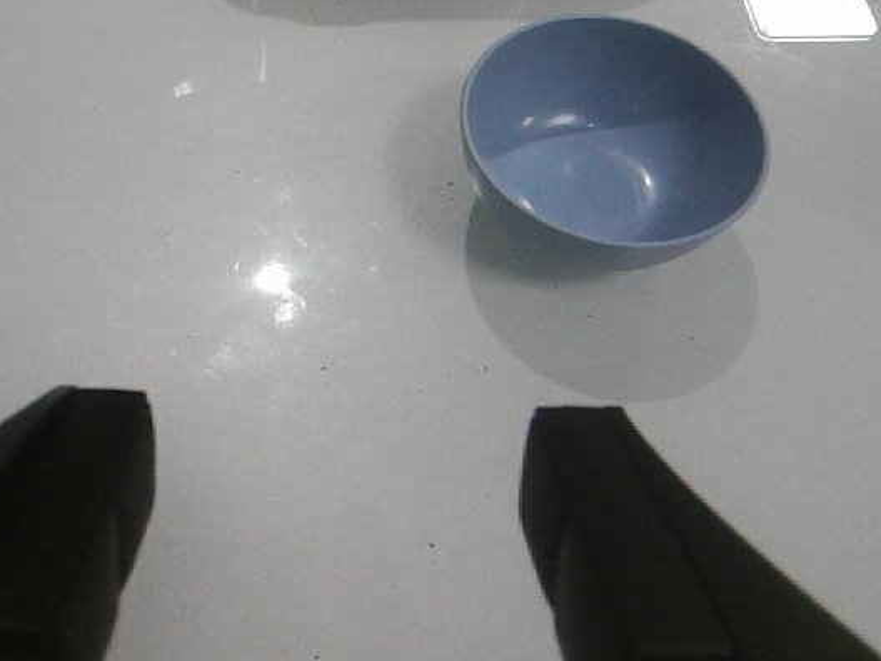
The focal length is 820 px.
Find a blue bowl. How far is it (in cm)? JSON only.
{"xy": [616, 144], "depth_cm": 42.0}
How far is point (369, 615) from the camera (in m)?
0.308
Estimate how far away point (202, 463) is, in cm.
33.8
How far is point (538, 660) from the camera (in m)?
0.300
